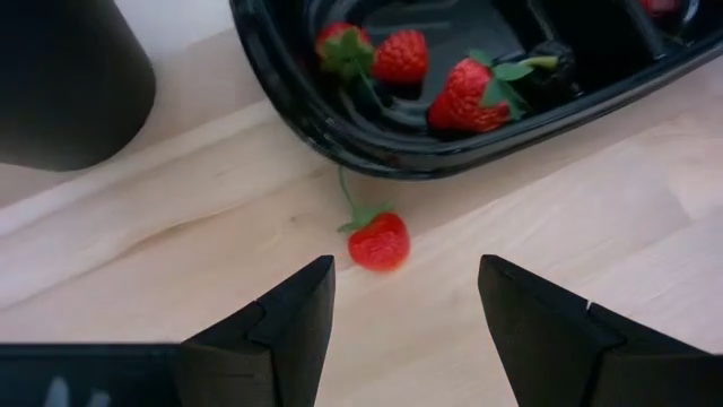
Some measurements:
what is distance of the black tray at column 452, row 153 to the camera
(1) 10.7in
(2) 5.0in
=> (2)
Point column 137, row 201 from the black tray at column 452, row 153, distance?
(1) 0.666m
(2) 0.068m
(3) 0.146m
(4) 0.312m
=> (3)
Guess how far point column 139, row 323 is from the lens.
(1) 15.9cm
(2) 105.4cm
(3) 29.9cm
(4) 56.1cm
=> (1)
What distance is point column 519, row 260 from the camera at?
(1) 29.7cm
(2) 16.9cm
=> (2)
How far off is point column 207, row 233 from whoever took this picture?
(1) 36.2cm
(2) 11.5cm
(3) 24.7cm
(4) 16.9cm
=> (4)
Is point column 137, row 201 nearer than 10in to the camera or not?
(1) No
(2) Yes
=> (2)
